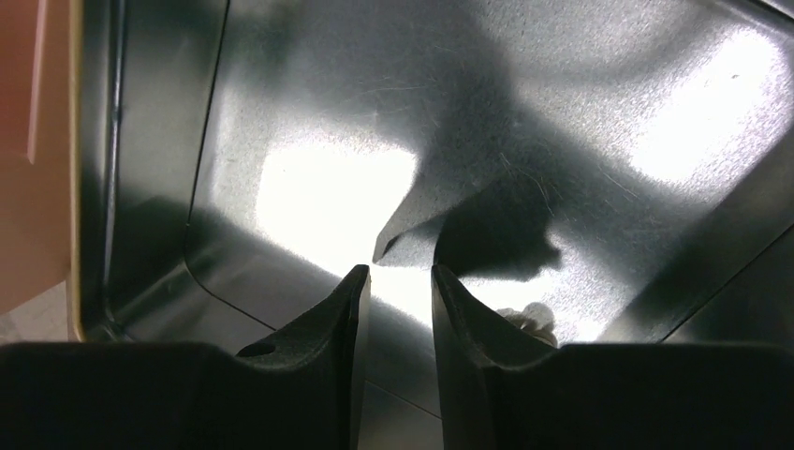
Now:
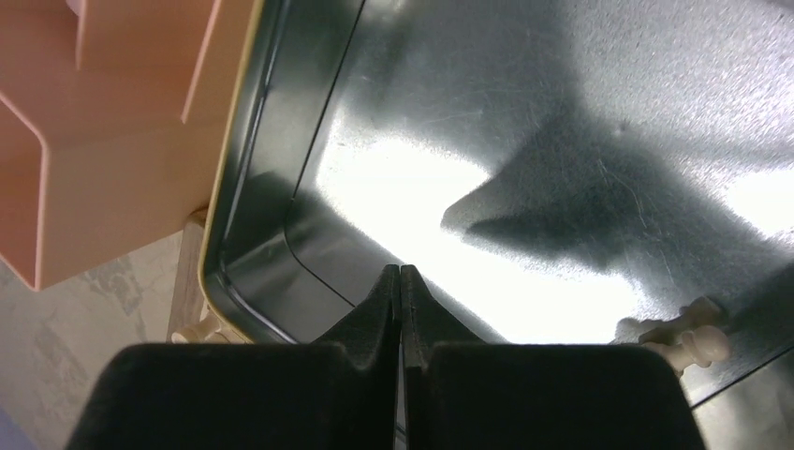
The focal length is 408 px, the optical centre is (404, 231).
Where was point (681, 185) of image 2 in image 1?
[580, 171]
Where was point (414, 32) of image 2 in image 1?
[291, 31]
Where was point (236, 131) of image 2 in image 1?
[89, 165]
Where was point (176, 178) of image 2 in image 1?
[35, 220]
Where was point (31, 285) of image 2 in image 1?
out of view
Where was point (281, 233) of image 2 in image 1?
[181, 264]
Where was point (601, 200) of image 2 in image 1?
[508, 193]
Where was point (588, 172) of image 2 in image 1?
[492, 166]
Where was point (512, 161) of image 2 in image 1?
[416, 163]
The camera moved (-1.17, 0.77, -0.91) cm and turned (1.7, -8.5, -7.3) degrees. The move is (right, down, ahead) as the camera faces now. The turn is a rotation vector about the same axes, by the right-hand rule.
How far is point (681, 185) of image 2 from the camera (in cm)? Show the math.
Match in image 1: (580, 171)
Lens distortion: small
With the camera's turn undone = (580, 171) rotated by (-1.7, 8.5, 7.3) degrees = (663, 208)
Parallax in y = 208 − 185 = 23 px
Pixels from centre = 208 − 231 = -23 px
Depth = (focal length × move down − pixels from centre × move ahead) / parallax = (408 × 0.77 − (-23) × (-0.91)) / 23 = (314.16 − 20.93) / 23 = 293.23 / 23 = 12.7 cm
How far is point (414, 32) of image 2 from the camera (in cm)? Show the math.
Match in image 1: (291, 31)
Lens distortion: small
With the camera's turn undone = (291, 31) rotated by (-1.7, 8.5, 7.3) degrees = (379, 42)
Parallax in x = 379 − 414 = -35 px
Pixels from centre = 379 − 404 = -25 px
Depth = (focal length × move right − pixels from centre × move ahead) / parallax = (408 × (-1.17) − (-25) × (-0.91)) / (-35) = (-477.36 − 22.75) / (-35) = -500.11 / (-35) = 14.3 cm
